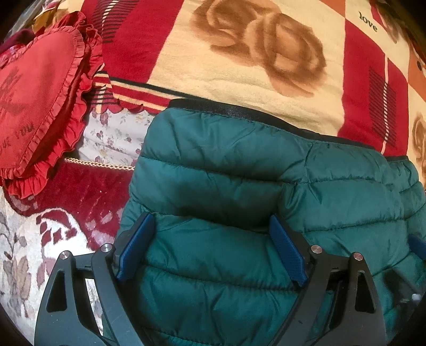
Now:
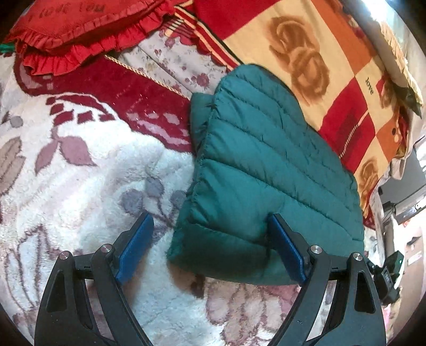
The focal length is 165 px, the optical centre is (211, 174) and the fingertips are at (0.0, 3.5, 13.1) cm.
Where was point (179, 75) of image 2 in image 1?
[128, 150]
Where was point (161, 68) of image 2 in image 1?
[111, 149]
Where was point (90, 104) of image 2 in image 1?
[61, 219]
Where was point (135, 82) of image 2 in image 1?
[92, 178]
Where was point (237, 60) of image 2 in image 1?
[175, 94]
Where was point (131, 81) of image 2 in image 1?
[89, 178]
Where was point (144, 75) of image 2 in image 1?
[100, 165]
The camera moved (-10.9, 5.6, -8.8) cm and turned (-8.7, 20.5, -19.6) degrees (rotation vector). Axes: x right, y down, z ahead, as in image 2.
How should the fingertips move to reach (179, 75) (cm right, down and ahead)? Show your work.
Match in image 1: (128, 150)
Lens distortion: large, but it has little effect on this depth
Corrected for the turn = (128, 150) rotated by (8.7, -20.5, 19.6) degrees = (51, 63)
Shift in x = 51 − 179 = -128 px
Pixels from centre = 51 − 211 = -160 px
Depth = (focal length × move right − pixels from centre × move ahead) / shift = (165 × (-10.9) − (-160) × (-8.8)) / (-128) = (-1798.5 − 1408) / (-128) = -3206.5 / (-128) = 25.1 cm
Right of the camera ≈ -5.6 cm
Down from the camera ≈ -17.6 cm
Offset = (right, down, depth) − fingertips = (-5.6, -17.6, 25.1) − (0.0, 3.5, 13.1) = (-5.6, -21.1, 12.0) cm
Is that point where the fingertips would close? no
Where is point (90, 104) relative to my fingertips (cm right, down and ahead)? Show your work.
Match in image 1: (61, 219)
Lens distortion: too large to triangulate
Depth by eye ≈ 15.9 cm
Right of the camera ≈ -15.9 cm
Down from the camera ≈ -9.3 cm
Offset = (right, down, depth) − fingertips = (-15.9, -9.3, 15.9) − (0.0, 3.5, 13.1) = (-15.9, -12.8, 2.8) cm
Is that point where the fingertips would close? no
